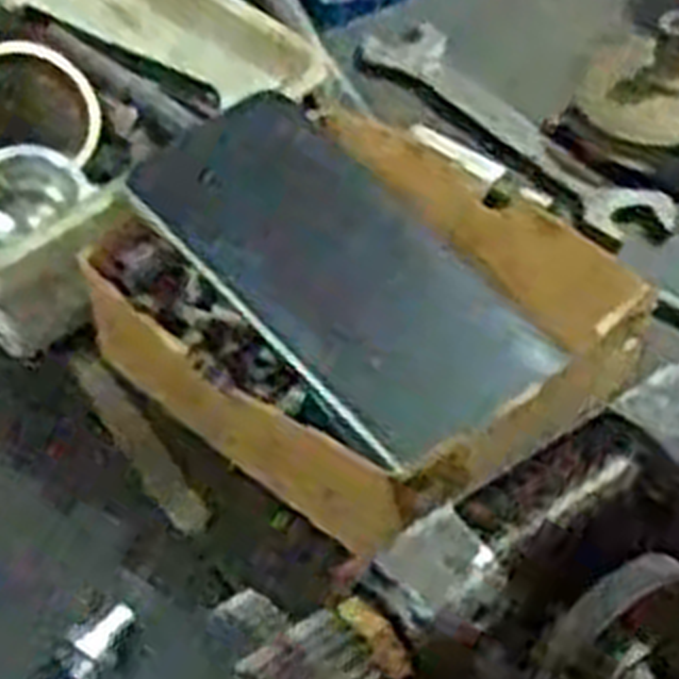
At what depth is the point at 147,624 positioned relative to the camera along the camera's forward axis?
51.4 centimetres

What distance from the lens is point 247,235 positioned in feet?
1.938

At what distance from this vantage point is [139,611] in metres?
0.520

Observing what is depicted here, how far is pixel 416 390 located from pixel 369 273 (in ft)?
0.150

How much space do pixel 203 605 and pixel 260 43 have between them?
245 millimetres

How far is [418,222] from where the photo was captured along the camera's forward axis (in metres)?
0.587

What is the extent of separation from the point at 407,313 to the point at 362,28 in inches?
8.73

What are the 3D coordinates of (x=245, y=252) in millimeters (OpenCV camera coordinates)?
(-34, -32, 591)

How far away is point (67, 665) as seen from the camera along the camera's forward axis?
500mm

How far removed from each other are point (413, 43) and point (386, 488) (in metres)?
0.309

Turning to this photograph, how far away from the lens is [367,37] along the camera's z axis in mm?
754

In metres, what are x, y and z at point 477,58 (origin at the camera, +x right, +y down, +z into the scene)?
(0.062, -0.127, 0.747)

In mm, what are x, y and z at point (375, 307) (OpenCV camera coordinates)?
(13, -11, 585)

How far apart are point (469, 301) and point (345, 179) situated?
0.063m

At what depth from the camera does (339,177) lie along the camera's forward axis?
0.592 m

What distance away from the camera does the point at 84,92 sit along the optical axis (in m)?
0.658

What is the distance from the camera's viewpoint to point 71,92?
663 millimetres
